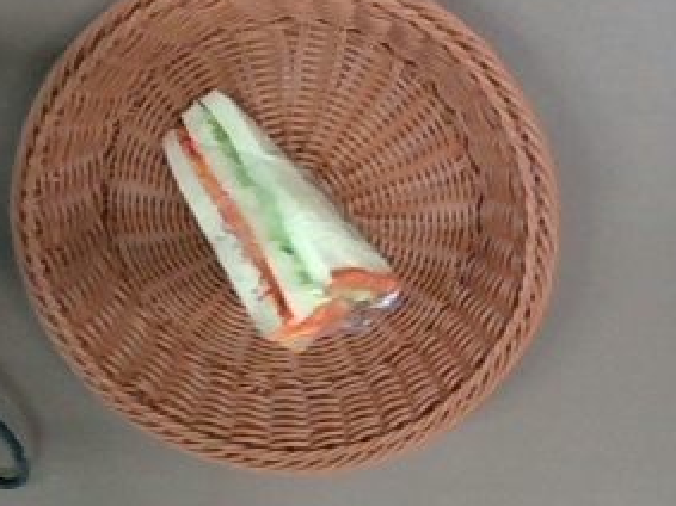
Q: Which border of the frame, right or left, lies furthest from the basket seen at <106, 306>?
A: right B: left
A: A
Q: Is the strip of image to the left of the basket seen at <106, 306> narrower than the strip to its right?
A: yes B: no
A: A
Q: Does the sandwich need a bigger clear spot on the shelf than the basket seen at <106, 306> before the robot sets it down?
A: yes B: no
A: B
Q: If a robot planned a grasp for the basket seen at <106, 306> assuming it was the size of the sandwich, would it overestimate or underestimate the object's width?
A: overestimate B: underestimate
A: B
